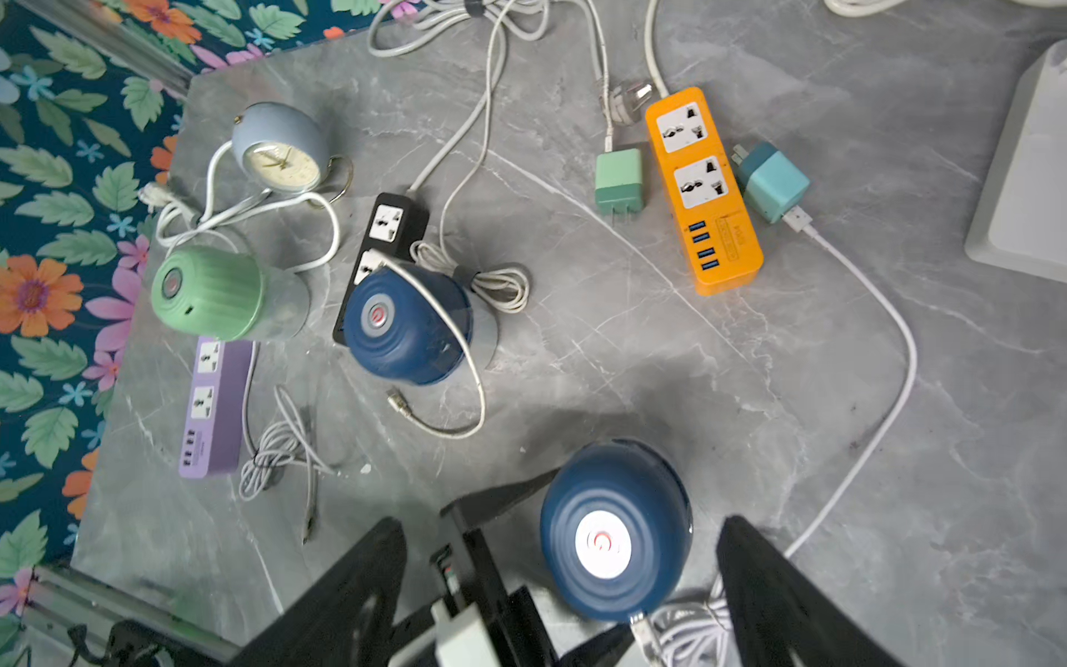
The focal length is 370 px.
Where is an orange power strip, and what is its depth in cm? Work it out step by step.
Pixel: (720, 244)
Endpoints: (674, 94), (734, 287)
Apparent size = √((734 − 674)² + (287 − 94)²) = 202 px
Actual size ≈ 16.5 cm
Depth = focal length × actual size / apparent size = 370 × 16.5 / 202 = 30.2 cm
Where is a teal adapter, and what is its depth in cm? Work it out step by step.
Pixel: (772, 182)
Endpoints: (734, 149), (793, 206)
Apparent size = √((793 − 734)² + (206 − 149)²) = 82 px
Actual size ≈ 6.4 cm
Depth = focal length × actual size / apparent size = 370 × 6.4 / 82 = 28.9 cm
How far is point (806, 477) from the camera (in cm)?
26.8
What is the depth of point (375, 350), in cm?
26.7
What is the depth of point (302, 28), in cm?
53.3
